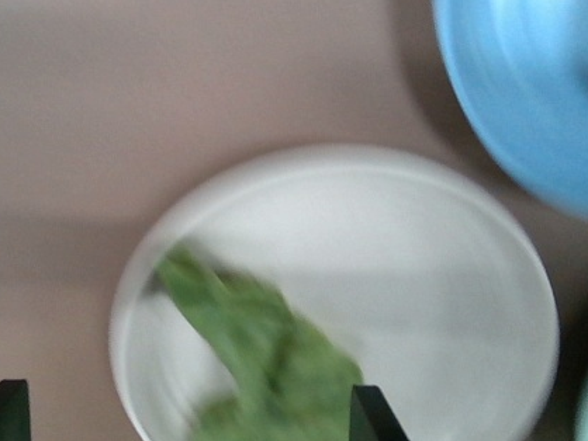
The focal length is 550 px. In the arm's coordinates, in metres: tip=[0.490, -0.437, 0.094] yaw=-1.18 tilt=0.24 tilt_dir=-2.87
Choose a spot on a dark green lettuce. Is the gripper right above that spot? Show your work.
Dark green lettuce: pixel (263, 375)
Where the gripper would land: (206, 288)
Offset right in the image ~ 0.025 m
Offset up in the image ~ -0.043 m
Image right, in the arm's axes = (cos(yaw), sin(yaw)) = (cos(-1.18), sin(-1.18)) = (0.381, -0.925)
Image up, in the arm's axes = (-sin(yaw), cos(yaw)) = (0.925, 0.381)
Move = offset right * image right + offset up * image up = 0.025 * (0.381, -0.925) + (-0.043) * (0.925, 0.381) = (-0.030, -0.040) m
New position = tip + move = (0.490, -0.437) + (-0.030, -0.040) = (0.460, -0.477) m
Length of the move = sqrt((-0.030)**2 + (-0.040)**2) = 0.050 m
Lined up (within 0.02 m)? 0.050 >= 0.02, so no
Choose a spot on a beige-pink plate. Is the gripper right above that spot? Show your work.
Beige-pink plate: pixel (448, 228)
Where the gripper would land: (206, 288)
Offset right in the image ~ 0.105 m
Offset up in the image ~ 0.025 m
Image right, in the arm's axes = (cos(yaw), sin(yaw)) = (cos(-1.18), sin(-1.18)) = (0.381, -0.925)
Image up, in the arm's axes = (-sin(yaw), cos(yaw)) = (0.925, 0.381)
Move = offset right * image right + offset up * image up = 0.105 * (0.381, -0.925) + 0.025 * (0.925, 0.381) = (0.063, -0.088) m
New position = tip + move = (0.490, -0.437) + (0.063, -0.088) = (0.553, -0.525) m
Length of the move = sqrt(0.063**2 + (-0.088)**2) = 0.108 m
Lined up (within 0.02 m)? 0.108 >= 0.02, so no
